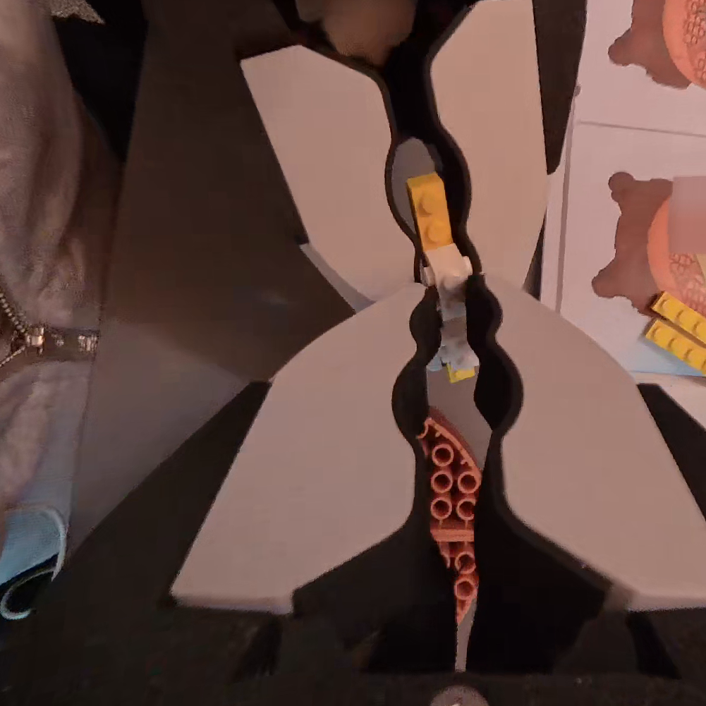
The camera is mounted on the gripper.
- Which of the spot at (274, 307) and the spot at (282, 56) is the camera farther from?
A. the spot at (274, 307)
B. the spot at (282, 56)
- A
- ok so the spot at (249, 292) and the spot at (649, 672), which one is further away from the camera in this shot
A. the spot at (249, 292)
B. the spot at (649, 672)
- A
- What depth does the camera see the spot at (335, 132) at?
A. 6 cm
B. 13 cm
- B
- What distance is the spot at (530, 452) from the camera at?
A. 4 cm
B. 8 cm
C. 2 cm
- B
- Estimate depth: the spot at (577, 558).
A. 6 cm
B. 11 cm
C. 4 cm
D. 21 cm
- A
